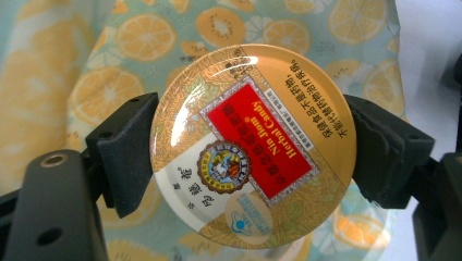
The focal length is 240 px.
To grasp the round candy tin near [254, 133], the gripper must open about 6 centimetres.
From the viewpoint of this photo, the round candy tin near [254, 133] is 7 centimetres away.
